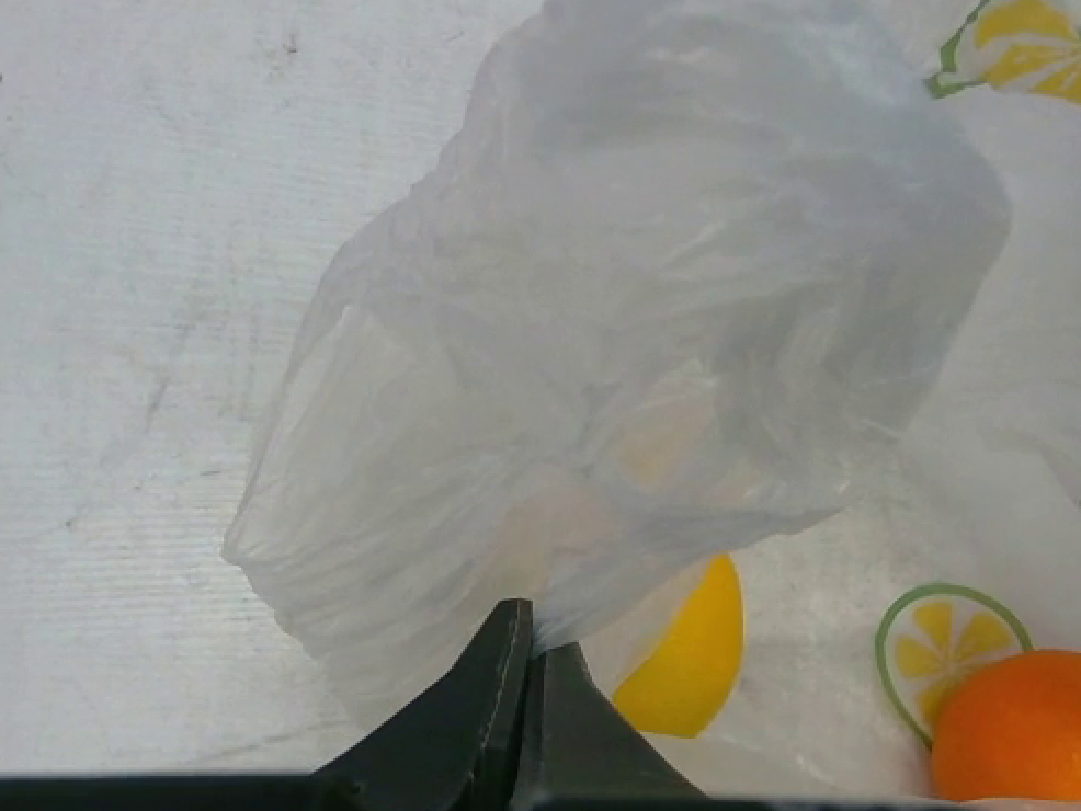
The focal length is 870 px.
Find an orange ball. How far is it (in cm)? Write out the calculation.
Location: (1044, 726)
Opposite edges: (1063, 799), (1069, 652)
Span in the image = √((1069 − 1063)² + (799 − 652)²) = 147 px
Physical span ≈ 5.1 cm
Distance = focal length × physical span / span in the image = 870 × 5.1 / 147 = 30.2 cm
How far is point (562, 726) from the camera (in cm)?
9.1
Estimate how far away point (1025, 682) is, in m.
0.30
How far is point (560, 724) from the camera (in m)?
0.09
